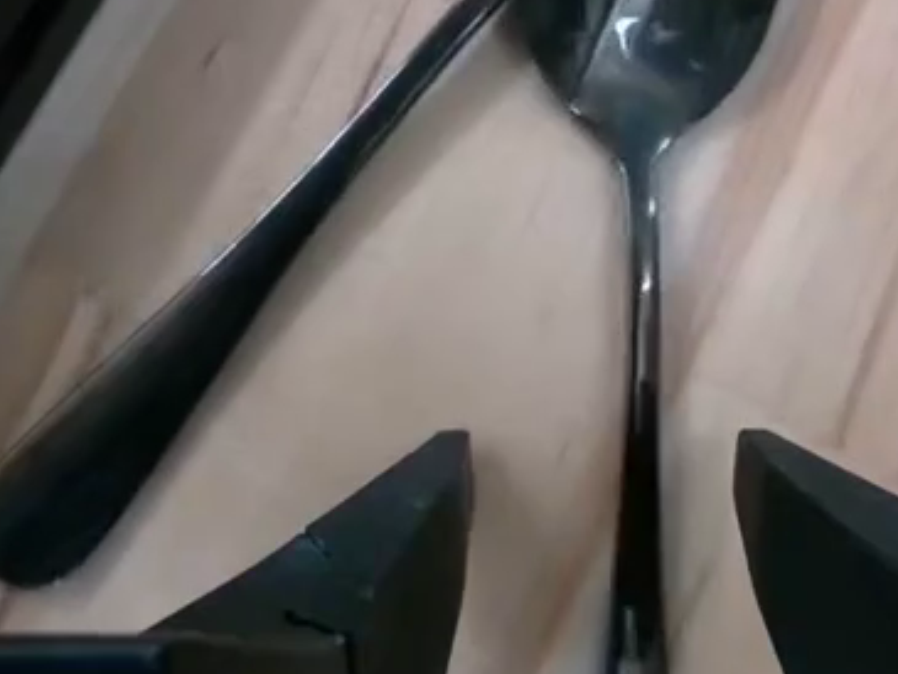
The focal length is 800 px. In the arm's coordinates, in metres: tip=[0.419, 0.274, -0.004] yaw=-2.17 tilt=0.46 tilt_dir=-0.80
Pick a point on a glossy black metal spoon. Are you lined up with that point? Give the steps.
Glossy black metal spoon: at (57, 493)
Spot straight below the gripper: (610, 469)
Offset right in the image ≈ -0.069 m
Offset up in the image ≈ -0.001 m
Image right, in the arm's axes = (cos(yaw), sin(yaw)) = (cos(-2.17), sin(-2.17)) = (-0.564, -0.826)
Image up, in the arm's axes = (-sin(yaw), cos(yaw)) = (0.826, -0.564)
Move = offset right × image right + offset up × image up = -0.069 × (-0.564, -0.826) + (-0.001) × (0.826, -0.564) = (0.038, 0.058) m
Goal = tip + move = (0.419, 0.274) + (0.038, 0.058) = (0.457, 0.332) m
Distance to move = √(0.038² + 0.058²) = 0.069 m
Lined up (within 0.02 m)? 0.069 ≥ 0.02, so no
